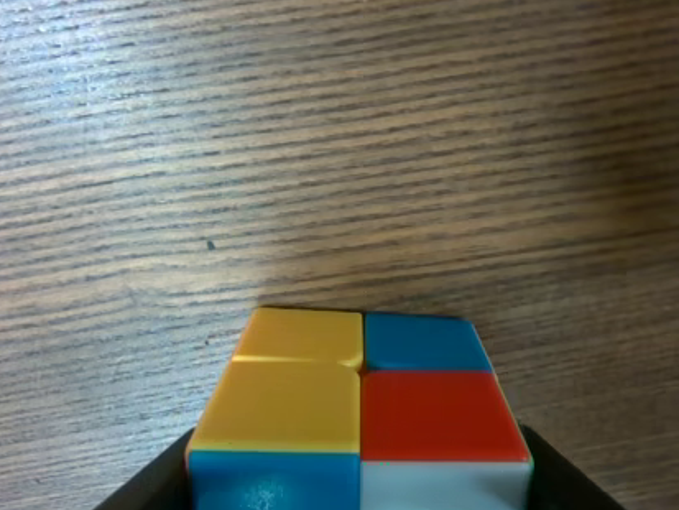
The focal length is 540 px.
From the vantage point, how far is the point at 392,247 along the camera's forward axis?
11.7 centimetres

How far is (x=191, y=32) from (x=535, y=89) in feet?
0.226

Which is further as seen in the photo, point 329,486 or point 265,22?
point 265,22

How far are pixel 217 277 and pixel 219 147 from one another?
29 millimetres

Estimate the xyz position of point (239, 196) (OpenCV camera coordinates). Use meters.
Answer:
(-0.021, -0.012, 0.115)

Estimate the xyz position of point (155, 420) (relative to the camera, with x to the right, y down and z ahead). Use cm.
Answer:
(-4.5, 4.1, 13.3)

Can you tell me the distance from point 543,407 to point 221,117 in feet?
0.328

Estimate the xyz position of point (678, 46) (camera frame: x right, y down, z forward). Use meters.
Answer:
(0.067, -0.041, 0.102)

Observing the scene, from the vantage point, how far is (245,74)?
0.351ft

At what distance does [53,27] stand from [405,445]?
101 mm

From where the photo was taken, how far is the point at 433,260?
117mm

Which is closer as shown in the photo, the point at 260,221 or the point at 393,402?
the point at 393,402

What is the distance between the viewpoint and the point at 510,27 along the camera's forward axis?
102mm

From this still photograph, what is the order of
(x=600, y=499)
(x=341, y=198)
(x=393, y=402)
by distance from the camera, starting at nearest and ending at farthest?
(x=600, y=499)
(x=393, y=402)
(x=341, y=198)

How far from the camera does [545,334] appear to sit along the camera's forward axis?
12.1cm

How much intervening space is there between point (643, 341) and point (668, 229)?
0.089ft

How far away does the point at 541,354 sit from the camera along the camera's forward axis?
123 millimetres

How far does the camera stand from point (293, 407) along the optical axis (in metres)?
0.085

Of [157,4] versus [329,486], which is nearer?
[329,486]

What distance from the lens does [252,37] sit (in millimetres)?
105

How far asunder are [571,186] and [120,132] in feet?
0.309

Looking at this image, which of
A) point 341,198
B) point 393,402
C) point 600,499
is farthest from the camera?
point 341,198

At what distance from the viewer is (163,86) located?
10.9 centimetres
